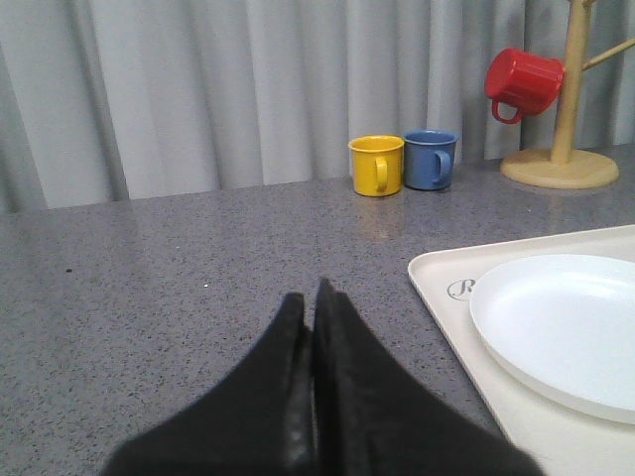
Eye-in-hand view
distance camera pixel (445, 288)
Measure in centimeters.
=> I'd say 44.7 cm.
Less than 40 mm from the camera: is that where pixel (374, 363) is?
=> no
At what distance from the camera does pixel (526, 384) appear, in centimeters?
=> Estimated at 32.2 cm.
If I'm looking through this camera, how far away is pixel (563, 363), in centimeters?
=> I'd estimate 34.5 cm.
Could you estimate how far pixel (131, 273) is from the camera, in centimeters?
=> Estimated at 51.9 cm.
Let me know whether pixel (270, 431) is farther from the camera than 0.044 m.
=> yes
